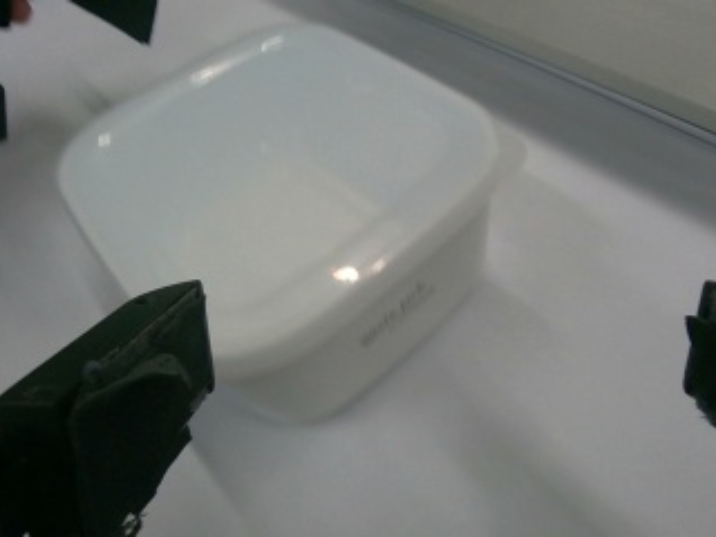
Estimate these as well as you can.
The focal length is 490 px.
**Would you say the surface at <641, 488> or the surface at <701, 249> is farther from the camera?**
Looks like the surface at <701, 249>.

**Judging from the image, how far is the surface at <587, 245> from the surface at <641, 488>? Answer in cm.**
It comes to 9.0 cm.

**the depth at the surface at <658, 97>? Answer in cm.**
It's about 20.8 cm away.

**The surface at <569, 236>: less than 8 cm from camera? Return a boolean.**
false

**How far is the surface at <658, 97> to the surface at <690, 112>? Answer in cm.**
Somewhere around 1.5 cm.

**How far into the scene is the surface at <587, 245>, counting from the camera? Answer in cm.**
The camera is 18.5 cm from the surface at <587, 245>.

